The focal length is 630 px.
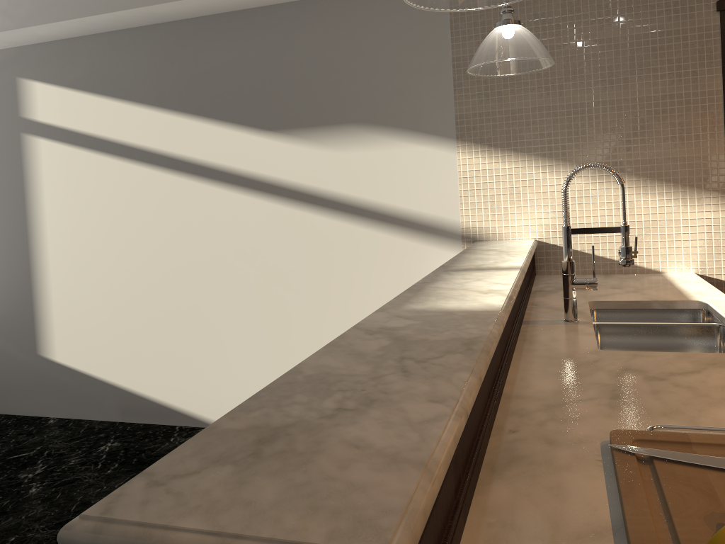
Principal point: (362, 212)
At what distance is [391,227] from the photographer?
343 centimetres

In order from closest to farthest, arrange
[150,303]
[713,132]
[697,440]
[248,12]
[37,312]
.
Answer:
[697,440] → [713,132] → [248,12] → [150,303] → [37,312]

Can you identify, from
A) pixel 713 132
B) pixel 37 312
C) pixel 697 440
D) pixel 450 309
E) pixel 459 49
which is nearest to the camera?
pixel 697 440

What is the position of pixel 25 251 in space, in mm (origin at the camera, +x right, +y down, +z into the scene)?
(-2275, 262, 4215)

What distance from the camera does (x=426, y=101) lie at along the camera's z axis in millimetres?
3334

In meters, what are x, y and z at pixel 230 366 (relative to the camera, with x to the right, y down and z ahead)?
(-0.80, 0.93, 3.77)

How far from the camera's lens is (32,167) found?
13.6 feet

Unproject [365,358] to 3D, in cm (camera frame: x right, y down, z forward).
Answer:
(1, 25, 108)

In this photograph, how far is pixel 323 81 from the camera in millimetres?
3507

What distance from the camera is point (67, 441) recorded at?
3.75 metres

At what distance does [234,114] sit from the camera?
3686mm

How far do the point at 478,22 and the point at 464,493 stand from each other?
2.76m

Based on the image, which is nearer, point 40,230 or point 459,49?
point 459,49

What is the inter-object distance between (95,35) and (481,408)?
12.2ft

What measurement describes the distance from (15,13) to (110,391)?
2.42 meters

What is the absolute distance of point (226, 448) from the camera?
2.38 feet

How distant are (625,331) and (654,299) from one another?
0.32 metres

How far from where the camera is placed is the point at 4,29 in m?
3.79

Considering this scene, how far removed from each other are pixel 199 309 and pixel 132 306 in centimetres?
49

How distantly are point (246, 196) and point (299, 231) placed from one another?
15.5 inches

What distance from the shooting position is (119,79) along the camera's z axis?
392 centimetres

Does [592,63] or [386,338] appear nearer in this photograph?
[386,338]

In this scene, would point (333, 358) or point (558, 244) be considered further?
point (558, 244)
